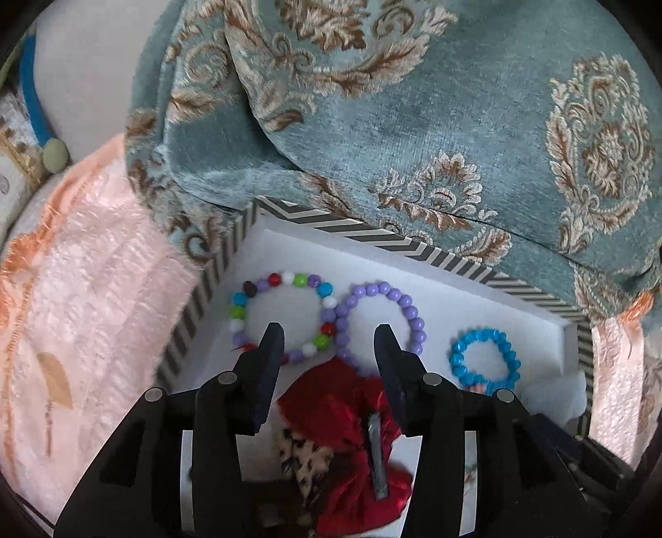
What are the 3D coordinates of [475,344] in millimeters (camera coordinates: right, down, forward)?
(111, 55, 164)

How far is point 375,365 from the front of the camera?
15.2cm

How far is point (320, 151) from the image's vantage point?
0.191 metres

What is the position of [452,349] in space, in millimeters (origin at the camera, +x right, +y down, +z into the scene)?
(89, 56, 161)

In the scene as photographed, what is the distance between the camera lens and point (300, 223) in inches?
6.89

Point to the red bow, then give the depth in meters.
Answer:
(335, 407), 0.115 meters

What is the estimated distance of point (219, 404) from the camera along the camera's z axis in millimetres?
63

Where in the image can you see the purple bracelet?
(379, 316)

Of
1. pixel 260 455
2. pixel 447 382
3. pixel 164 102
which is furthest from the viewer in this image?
pixel 164 102

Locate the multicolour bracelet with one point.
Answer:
(281, 316)

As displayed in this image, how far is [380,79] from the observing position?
143 mm

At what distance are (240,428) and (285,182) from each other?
17.8 cm

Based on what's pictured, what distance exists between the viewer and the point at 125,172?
0.192 meters

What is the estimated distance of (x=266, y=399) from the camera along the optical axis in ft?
0.258

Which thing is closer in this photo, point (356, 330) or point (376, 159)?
point (356, 330)

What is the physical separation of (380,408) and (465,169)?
0.184 metres

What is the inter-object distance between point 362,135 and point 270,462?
23.4 centimetres

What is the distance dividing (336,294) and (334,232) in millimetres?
42

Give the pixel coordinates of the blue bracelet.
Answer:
(484,358)

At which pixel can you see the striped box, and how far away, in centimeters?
[374,238], 16.9 centimeters

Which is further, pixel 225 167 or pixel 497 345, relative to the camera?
pixel 225 167

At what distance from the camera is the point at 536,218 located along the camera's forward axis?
0.175 metres
